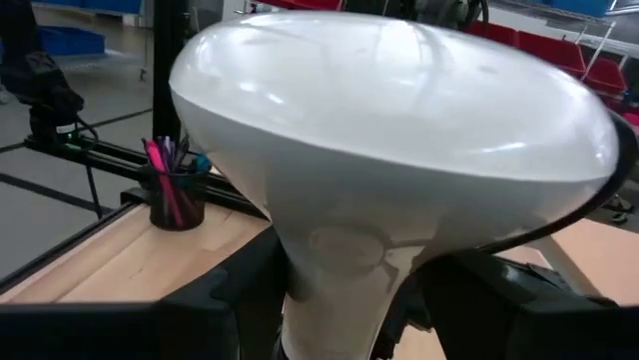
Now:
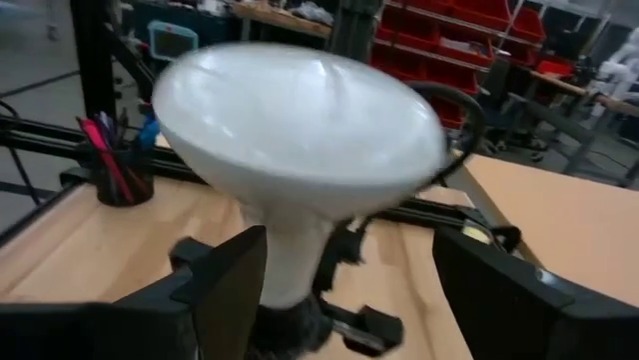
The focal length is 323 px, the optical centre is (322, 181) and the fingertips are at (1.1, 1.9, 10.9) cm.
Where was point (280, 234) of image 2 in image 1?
[331, 275]
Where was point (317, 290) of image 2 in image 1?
[373, 357]
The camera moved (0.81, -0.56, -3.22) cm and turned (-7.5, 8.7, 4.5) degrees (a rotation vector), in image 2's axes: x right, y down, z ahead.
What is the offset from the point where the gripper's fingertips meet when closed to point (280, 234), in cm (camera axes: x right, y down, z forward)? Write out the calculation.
Same point in image 1: (331, 275)
Lens distortion: small
Without the rotation = (331, 275) rotated by (7.5, -8.7, -4.5) degrees = (288, 232)
Disparity in x = 288 − 280 = 8 px, too small to triangulate
Estimated depth ≈ 12.0 cm
Right of the camera = (x − centre x) × depth / focal length = (280 − 322) × 12.0 / 323 = -1.6 cm
Down from the camera = (y − centre y) × depth / focal length = (234 − 181) × 12.0 / 323 = 2.0 cm
From the fingertips = (right, down, depth) − fingertips = (-1.6, 2.0, 12.0) − (1.1, 1.9, 10.9) = (-2.7, 0.1, 1.1) cm
Between the fingers? maybe
